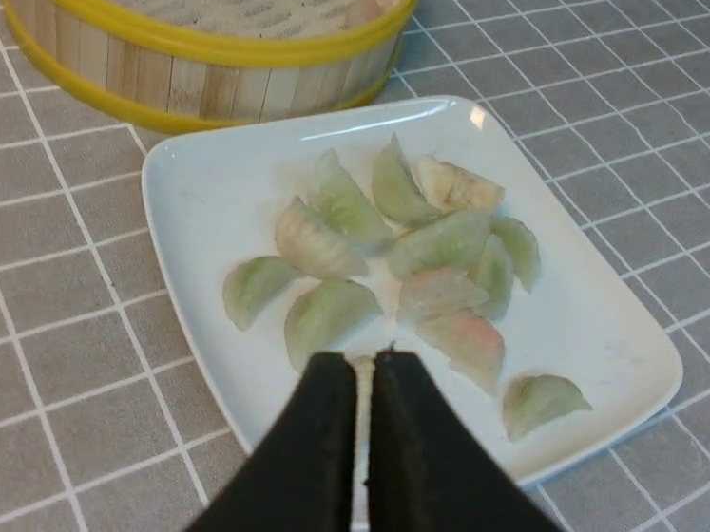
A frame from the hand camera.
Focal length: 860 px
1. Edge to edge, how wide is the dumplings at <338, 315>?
2.9 cm
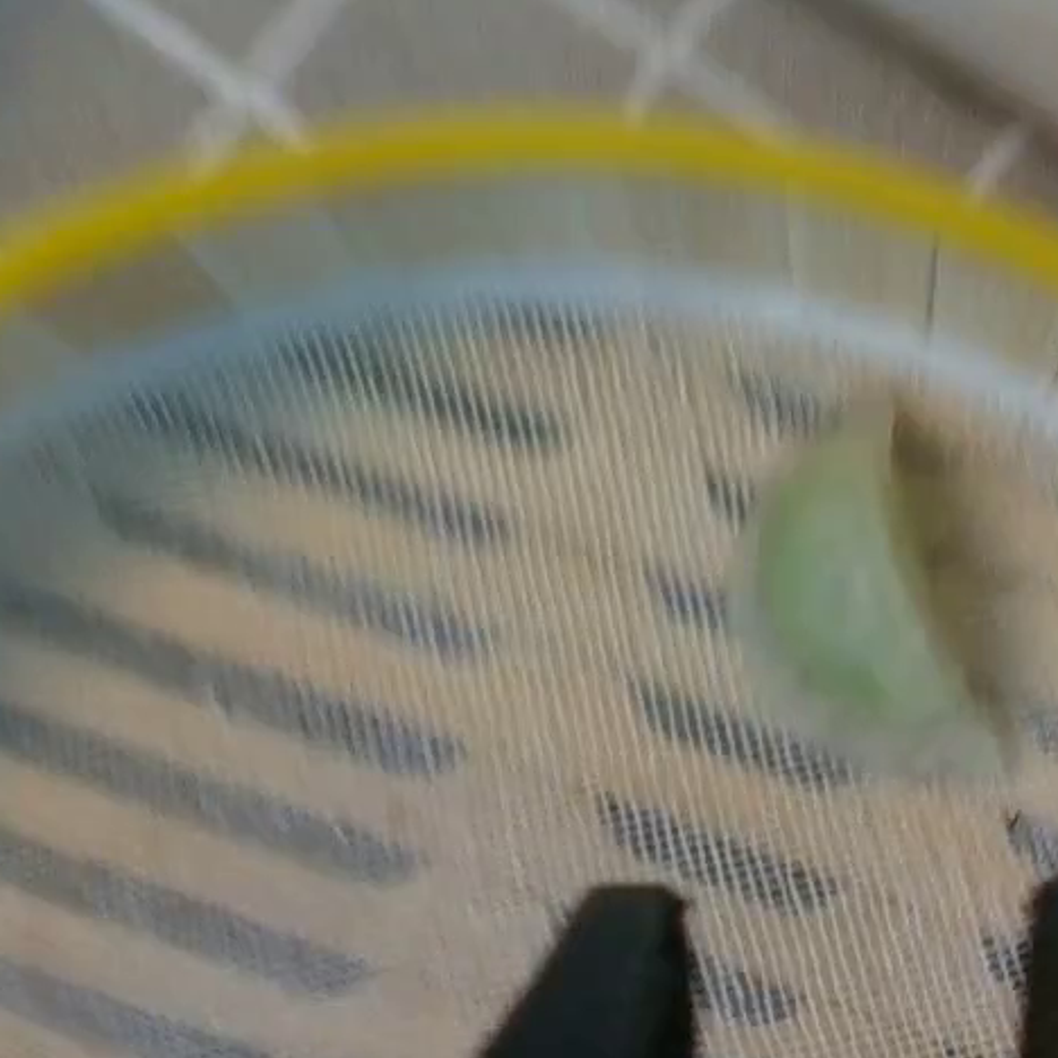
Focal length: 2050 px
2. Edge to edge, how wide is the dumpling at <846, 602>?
2.4 cm
